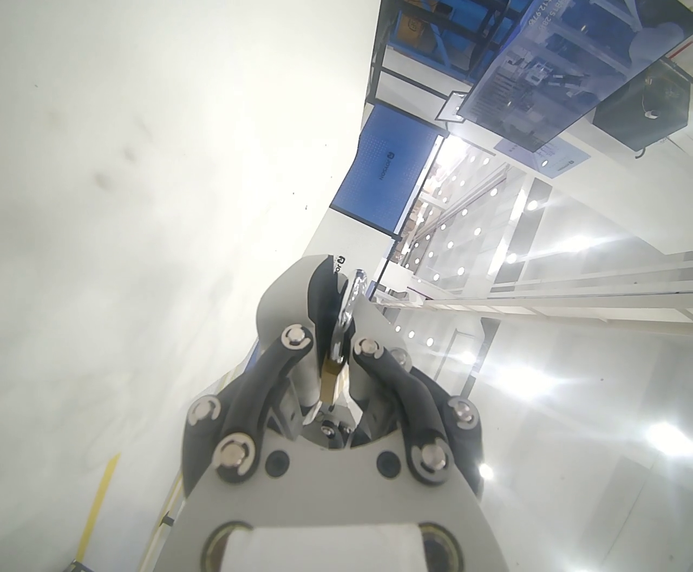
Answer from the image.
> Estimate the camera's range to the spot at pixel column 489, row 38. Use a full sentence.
From where the picture was taken, the spot at pixel column 489, row 38 is about 161.6 cm away.
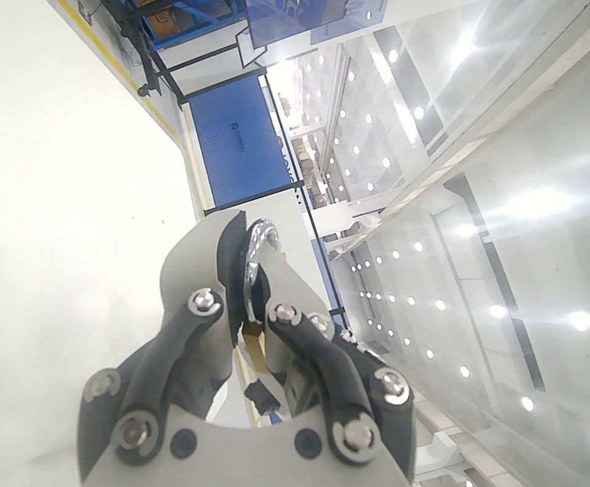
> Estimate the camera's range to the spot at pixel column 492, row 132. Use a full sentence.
From where the picture was taken, the spot at pixel column 492, row 132 is about 555.0 cm away.
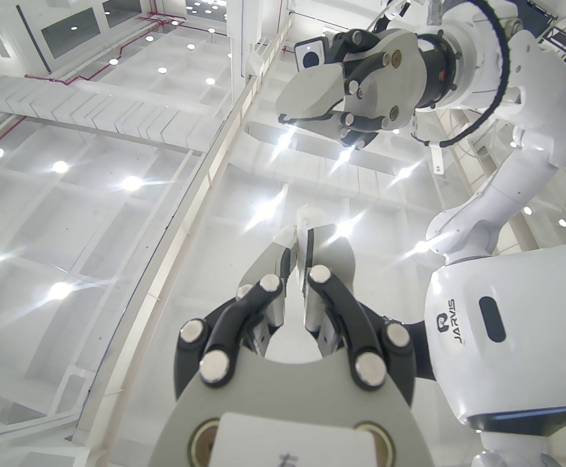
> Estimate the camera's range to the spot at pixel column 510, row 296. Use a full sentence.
From where the picture was taken, the spot at pixel column 510, row 296 is about 29.3 cm away.
